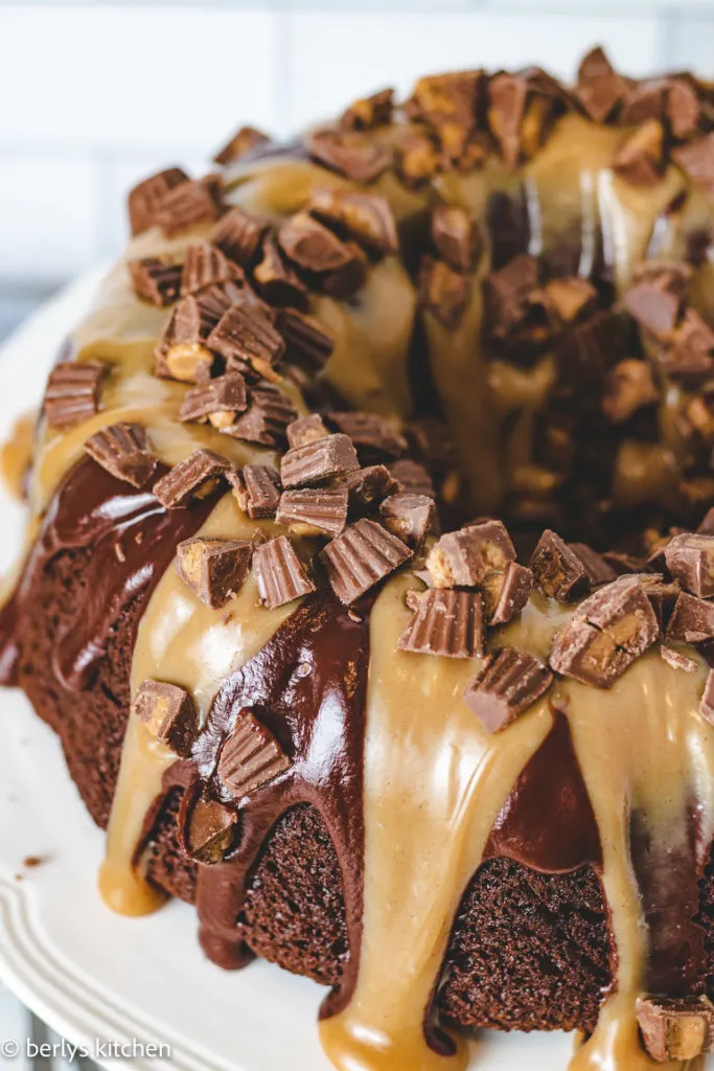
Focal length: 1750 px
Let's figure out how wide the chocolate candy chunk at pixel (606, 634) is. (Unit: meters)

My estimate is 0.013 meters.

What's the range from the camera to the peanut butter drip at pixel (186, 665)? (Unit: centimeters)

30.9 centimeters or so.

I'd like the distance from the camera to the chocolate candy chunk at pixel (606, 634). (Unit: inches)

Somewhere near 11.5 inches.

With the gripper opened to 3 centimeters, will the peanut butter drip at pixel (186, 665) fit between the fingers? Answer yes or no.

yes

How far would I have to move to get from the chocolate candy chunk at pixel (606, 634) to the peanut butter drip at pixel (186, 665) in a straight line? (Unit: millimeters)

Estimated: 74 millimeters.

